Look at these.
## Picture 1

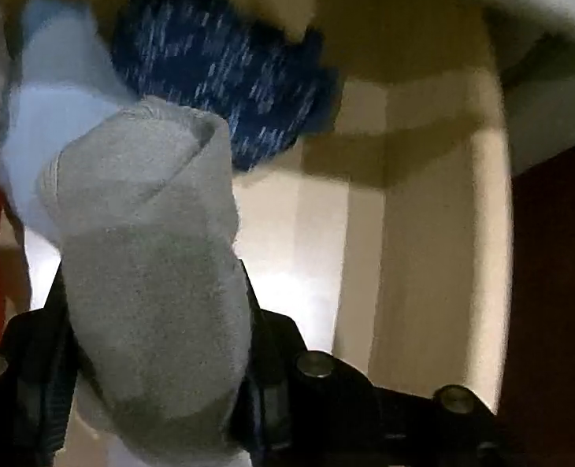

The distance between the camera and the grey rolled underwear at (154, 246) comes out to 7.9 centimeters.
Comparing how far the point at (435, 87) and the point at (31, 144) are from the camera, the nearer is the point at (31, 144).
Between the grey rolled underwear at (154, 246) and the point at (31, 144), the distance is 8.3 centimeters.
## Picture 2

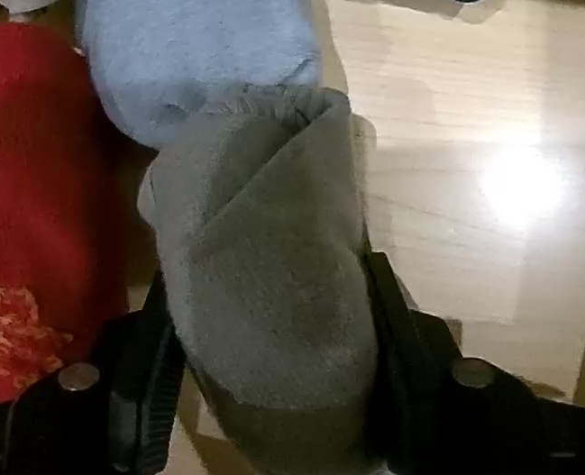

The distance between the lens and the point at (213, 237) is 9.5 centimeters.
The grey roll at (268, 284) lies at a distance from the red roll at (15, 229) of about 7.1 centimeters.
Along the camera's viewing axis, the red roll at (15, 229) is 12.4 centimeters out.
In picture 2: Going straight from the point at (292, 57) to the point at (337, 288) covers 5.9 centimeters.
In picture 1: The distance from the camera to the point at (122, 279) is 8.0 centimeters.
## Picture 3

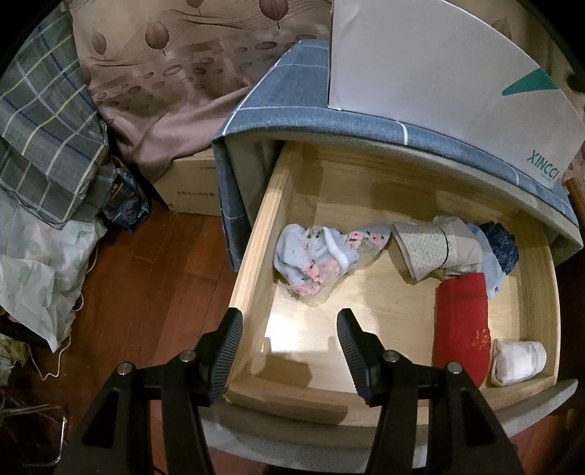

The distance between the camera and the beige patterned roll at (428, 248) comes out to 19.6 centimeters.
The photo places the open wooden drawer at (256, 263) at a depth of 16.5 centimeters.
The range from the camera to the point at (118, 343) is 48.4 centimeters.
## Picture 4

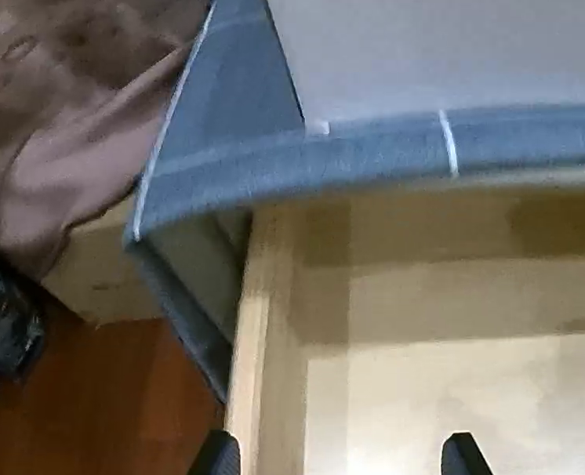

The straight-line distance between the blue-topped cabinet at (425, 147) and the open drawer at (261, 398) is 12.5 centimeters.
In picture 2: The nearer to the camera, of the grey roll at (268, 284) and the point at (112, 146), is the grey roll at (268, 284).
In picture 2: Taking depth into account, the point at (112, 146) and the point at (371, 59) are 7.6 centimeters apart.
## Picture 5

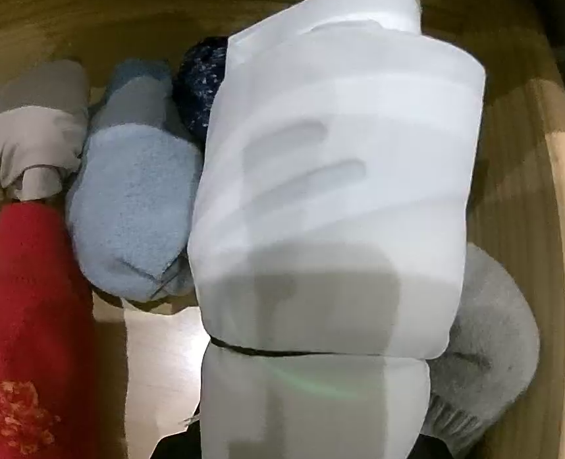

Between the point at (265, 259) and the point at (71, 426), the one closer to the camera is the point at (265, 259).
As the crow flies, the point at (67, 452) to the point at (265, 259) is 9.5 centimeters.
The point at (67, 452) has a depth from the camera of 9.9 centimeters.
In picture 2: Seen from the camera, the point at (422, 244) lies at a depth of 15.3 centimeters.
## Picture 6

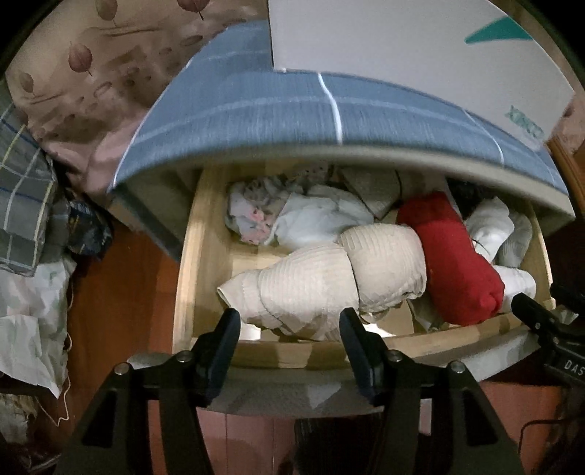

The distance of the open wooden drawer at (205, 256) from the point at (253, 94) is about 11.5 centimeters.
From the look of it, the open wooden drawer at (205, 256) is 15.7 centimeters from the camera.
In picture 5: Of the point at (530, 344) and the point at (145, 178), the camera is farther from the point at (145, 178).
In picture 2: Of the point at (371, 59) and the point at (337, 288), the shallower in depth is the point at (337, 288).
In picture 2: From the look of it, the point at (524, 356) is 15.5 centimeters from the camera.
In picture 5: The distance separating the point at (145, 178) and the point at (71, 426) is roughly 8.1 centimeters.
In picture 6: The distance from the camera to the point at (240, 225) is 18.9 centimeters.
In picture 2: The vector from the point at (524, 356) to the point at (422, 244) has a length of 4.9 centimeters.
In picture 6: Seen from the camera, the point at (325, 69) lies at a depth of 11.5 centimeters.
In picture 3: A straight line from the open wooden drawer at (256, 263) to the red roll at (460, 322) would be 20.2 centimeters long.
